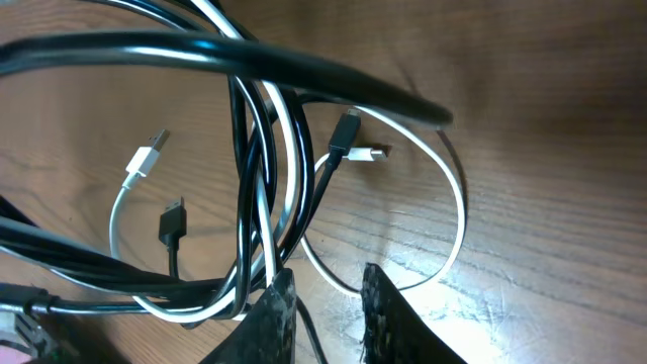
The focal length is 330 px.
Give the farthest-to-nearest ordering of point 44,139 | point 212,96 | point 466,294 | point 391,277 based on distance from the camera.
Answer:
point 44,139, point 212,96, point 391,277, point 466,294

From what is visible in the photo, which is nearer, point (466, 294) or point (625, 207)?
point (625, 207)

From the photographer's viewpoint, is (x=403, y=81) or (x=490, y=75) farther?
(x=403, y=81)

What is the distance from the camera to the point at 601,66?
143 mm

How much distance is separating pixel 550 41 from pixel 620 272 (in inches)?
4.26

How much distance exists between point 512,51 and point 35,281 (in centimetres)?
68.9

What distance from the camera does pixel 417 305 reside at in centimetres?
19.0

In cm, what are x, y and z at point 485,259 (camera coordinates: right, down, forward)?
(8.6, 4.1, 17.0)

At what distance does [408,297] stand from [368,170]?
0.260 feet

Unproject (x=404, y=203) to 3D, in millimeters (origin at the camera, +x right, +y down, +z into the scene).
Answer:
(49, 14, 193)

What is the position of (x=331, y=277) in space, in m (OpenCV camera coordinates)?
(0.007, 0.065, 0.221)

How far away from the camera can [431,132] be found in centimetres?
18.4

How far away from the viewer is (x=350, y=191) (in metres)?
0.212

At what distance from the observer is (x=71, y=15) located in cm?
43.2

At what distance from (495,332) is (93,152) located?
1.495 ft

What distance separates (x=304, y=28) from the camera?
0.750 feet

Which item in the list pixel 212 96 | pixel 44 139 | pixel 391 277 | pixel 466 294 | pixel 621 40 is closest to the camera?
pixel 621 40

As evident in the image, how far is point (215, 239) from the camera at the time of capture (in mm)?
283

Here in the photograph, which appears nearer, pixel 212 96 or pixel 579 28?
pixel 579 28

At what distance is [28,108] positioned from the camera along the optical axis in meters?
0.522

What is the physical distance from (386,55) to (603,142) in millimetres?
116

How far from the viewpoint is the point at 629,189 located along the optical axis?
139 mm

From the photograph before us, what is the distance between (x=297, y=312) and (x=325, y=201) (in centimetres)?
8.6
